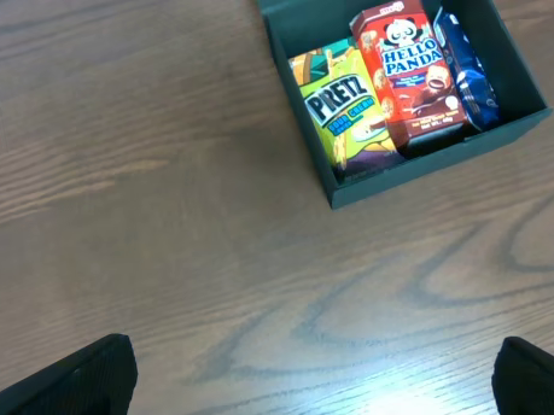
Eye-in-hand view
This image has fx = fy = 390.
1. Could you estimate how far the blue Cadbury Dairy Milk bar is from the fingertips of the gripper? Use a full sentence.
From the fingertips, the distance to the blue Cadbury Dairy Milk bar comes to 36.1 cm.
